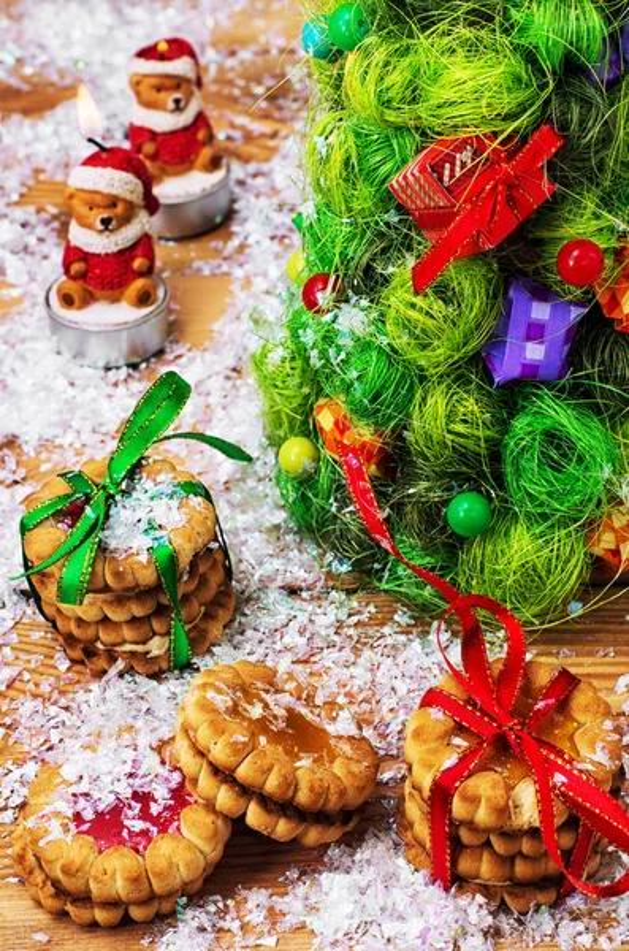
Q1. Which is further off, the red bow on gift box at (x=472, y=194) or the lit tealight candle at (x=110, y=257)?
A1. the lit tealight candle

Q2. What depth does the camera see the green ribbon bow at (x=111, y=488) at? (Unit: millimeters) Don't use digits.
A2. six hundred millimetres

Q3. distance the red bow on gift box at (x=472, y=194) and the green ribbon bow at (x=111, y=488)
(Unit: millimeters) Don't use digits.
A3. one hundred thirty-nine millimetres

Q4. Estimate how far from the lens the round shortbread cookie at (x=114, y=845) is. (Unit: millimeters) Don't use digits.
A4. five hundred thirty-eight millimetres

